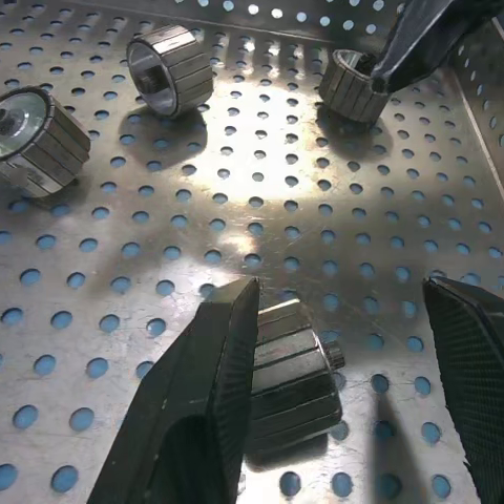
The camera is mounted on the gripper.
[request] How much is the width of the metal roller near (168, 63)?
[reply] Roughly 3.5 cm.
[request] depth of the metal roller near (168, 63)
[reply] It's roughly 16.9 cm from the lens.
